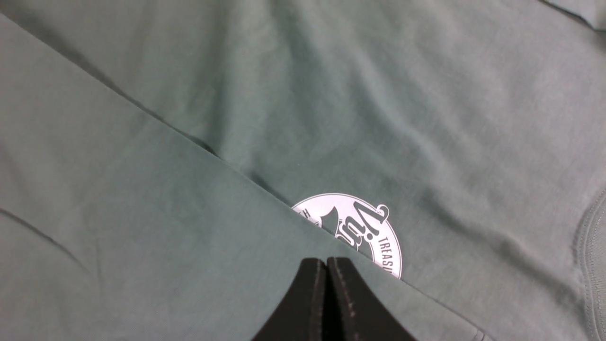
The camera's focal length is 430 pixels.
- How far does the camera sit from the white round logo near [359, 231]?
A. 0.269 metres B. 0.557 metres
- A. 0.269 metres
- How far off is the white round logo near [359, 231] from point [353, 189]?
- 0.028 metres.
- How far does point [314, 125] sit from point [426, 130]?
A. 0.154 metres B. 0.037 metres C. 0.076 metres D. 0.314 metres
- C. 0.076 metres
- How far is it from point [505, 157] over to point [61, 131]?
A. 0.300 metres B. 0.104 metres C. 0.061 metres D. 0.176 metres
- A. 0.300 metres
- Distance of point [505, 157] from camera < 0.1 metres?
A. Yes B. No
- B. No
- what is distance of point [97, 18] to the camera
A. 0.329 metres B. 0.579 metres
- A. 0.329 metres
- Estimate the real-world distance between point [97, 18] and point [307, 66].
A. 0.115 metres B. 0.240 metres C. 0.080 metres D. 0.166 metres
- D. 0.166 metres
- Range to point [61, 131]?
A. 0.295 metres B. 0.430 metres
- A. 0.295 metres
